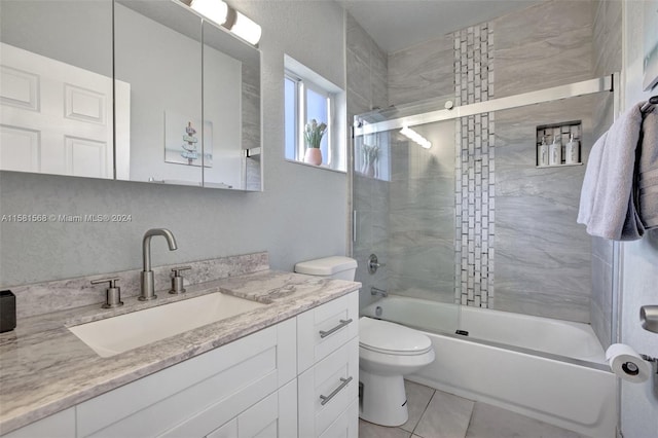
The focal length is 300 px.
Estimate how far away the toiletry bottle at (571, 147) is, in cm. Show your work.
Edges: (572, 133), (571, 164)
Physical span ~ 22.9 cm
Span in the image = sqrt((572 - 571)**2 + (164 - 133)**2) = 31 px
Depth = focal length * physical span / span in the image = 300 * 22.9 / 31 = 221.6 cm
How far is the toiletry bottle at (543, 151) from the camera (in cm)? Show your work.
Edges: (543, 135), (542, 166)
Physical span ~ 24.3 cm
Span in the image = sqrt((543 - 542)**2 + (166 - 135)**2) = 31 px
Depth = focal length * physical span / span in the image = 300 * 24.3 / 31 = 235.2 cm
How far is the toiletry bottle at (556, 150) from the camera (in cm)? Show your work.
Edges: (555, 135), (555, 165)
Physical span ~ 22.3 cm
Span in the image = 165 - 135 = 30 px
Depth = focal length * physical span / span in the image = 300 * 22.3 / 30 = 223.0 cm
